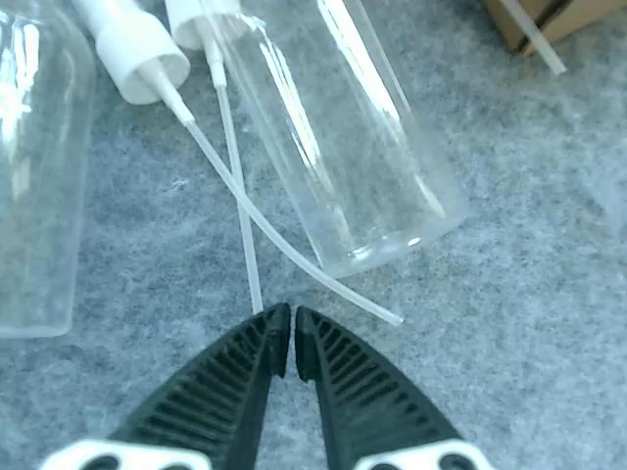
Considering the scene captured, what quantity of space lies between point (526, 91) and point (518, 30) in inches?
0.75

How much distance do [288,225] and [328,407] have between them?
0.065 m

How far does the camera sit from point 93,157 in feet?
0.473

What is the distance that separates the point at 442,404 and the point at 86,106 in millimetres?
148

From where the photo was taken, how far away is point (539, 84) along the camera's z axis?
146mm

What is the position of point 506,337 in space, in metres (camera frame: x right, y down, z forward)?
(0.055, 0.031, 0.136)

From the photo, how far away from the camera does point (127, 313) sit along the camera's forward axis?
13.7 centimetres

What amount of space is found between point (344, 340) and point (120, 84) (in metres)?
0.099

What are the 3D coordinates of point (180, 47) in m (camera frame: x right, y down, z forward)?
(-0.047, -0.061, 0.143)

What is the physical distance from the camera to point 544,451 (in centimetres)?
13.1

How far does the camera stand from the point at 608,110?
145mm

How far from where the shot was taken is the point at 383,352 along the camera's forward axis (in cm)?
13.5

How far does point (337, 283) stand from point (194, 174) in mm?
58

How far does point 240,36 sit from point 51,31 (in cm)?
5.8

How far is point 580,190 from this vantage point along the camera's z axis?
0.141 metres

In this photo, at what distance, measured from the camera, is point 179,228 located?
14.1cm

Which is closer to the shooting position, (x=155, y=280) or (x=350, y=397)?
(x=350, y=397)

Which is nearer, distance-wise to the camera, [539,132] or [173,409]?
[173,409]

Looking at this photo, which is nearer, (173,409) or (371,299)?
(173,409)

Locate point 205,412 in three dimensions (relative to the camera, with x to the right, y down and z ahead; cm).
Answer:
(-2.4, 3.5, 8.7)

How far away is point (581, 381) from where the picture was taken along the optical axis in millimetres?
134
